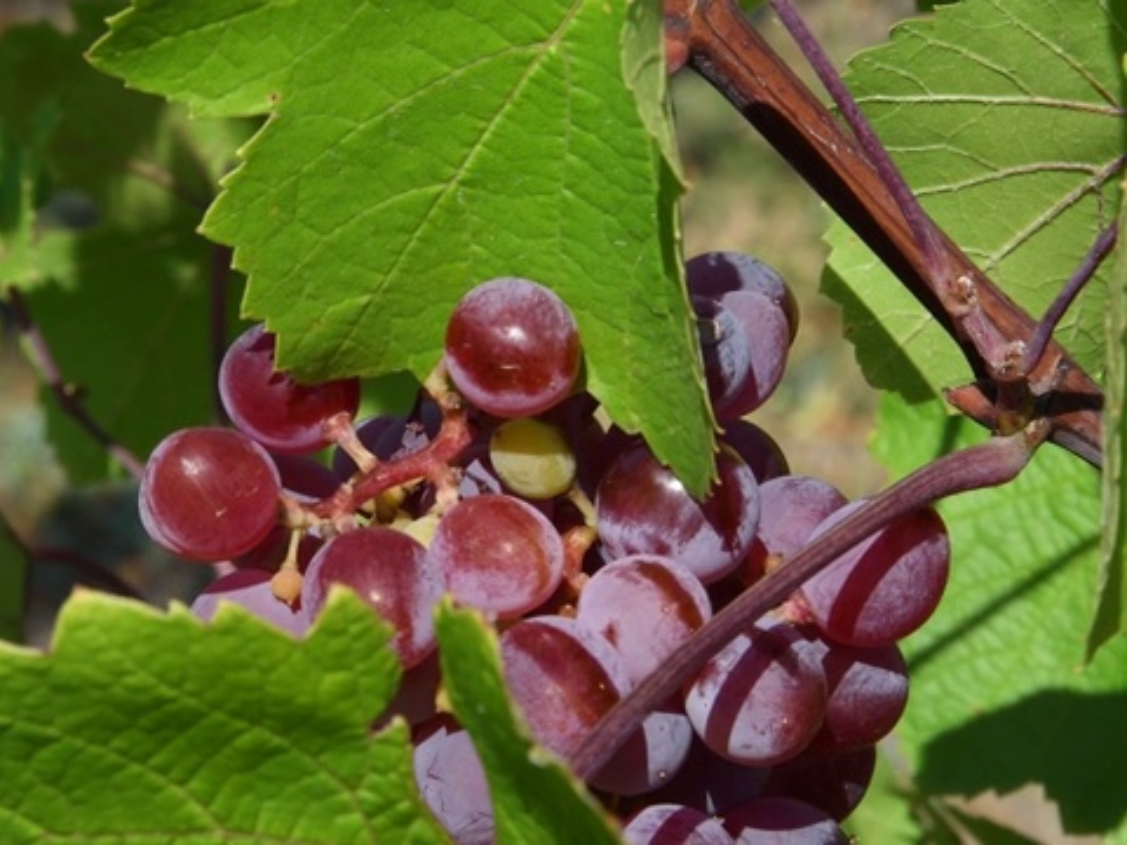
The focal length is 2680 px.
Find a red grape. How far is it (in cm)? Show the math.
Location: (513, 348)
Opposite edges: (473, 289), (550, 407)
Size in pixels = sqrt((550 - 473)^2 + (407 - 289)^2) = 141 px
Physical size: about 1.6 cm
Depth = focal length * physical size / size in pixels = 2680 * 1.6 / 141 = 30.4 cm
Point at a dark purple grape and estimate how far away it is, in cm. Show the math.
Location: (677, 512)
Opposite edges: (595, 498), (754, 526)
Size in pixels = sqrt((754 - 595)^2 + (526 - 498)^2) = 161 px
Physical size: about 1.8 cm
Depth = focal length * physical size / size in pixels = 2680 * 1.8 / 161 = 30.0 cm
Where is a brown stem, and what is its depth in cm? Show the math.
Location: (799, 571)
Opposite edges: (569, 754), (1043, 421)
Size in pixels = sqrt((1043 - 569)^2 + (754 - 421)^2) = 579 px
Physical size: about 6.0 cm
Depth = focal length * physical size / size in pixels = 2680 * 6.0 / 579 = 27.8 cm
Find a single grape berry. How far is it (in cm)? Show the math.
Location: (879, 580)
Opposite edges: (818, 625), (947, 531)
Size in pixels = sqrt((947 - 818)^2 + (625 - 531)^2) = 160 px
Physical size: about 1.8 cm
Depth = focal length * physical size / size in pixels = 2680 * 1.8 / 160 = 30.1 cm
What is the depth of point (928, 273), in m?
0.30
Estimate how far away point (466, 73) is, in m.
0.31
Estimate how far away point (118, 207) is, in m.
0.49
